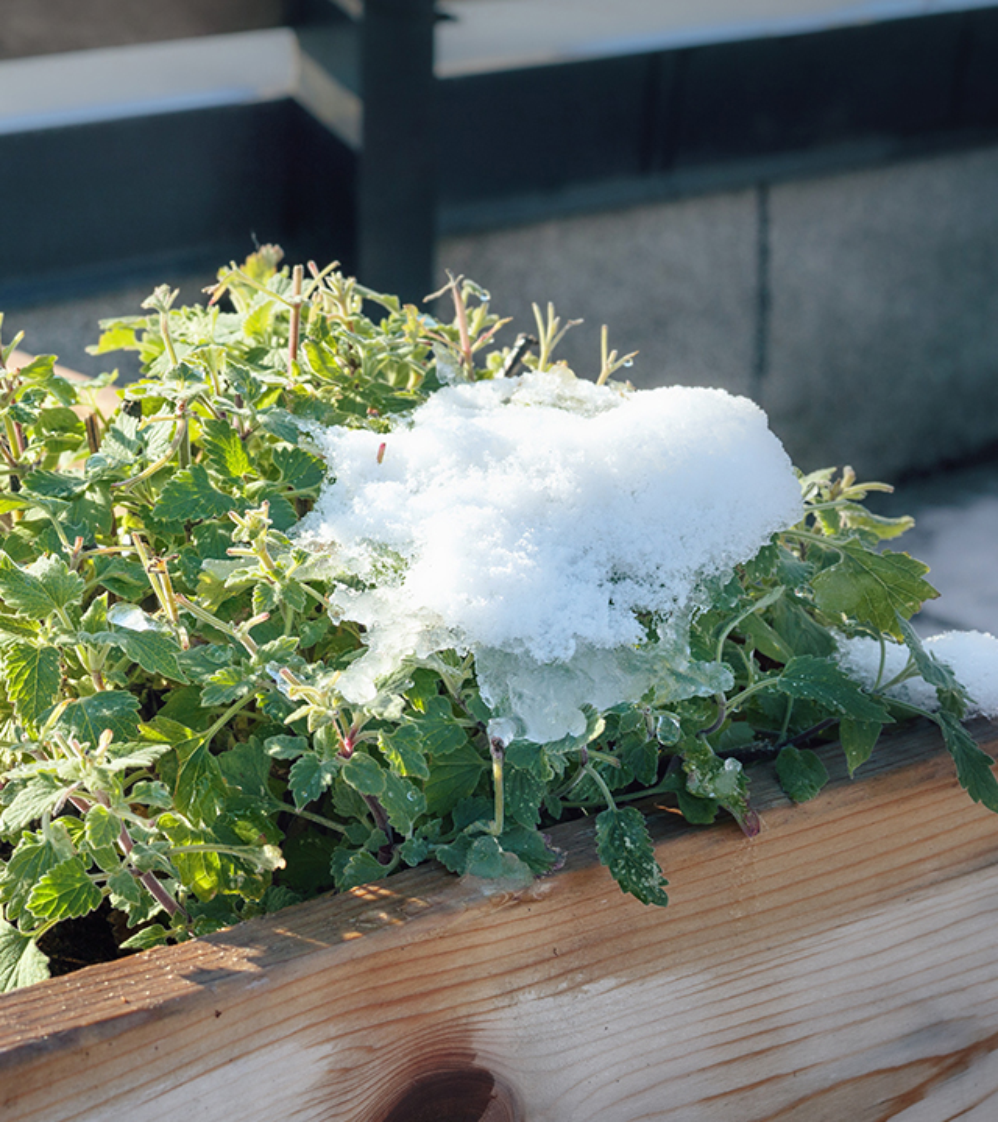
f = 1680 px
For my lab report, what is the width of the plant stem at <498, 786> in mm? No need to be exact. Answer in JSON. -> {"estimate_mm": 3}
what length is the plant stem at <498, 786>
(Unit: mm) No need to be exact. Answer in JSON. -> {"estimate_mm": 30}
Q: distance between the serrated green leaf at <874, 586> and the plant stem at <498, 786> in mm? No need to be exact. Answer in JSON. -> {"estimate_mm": 152}
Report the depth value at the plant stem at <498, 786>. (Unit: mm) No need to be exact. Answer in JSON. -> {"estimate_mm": 517}
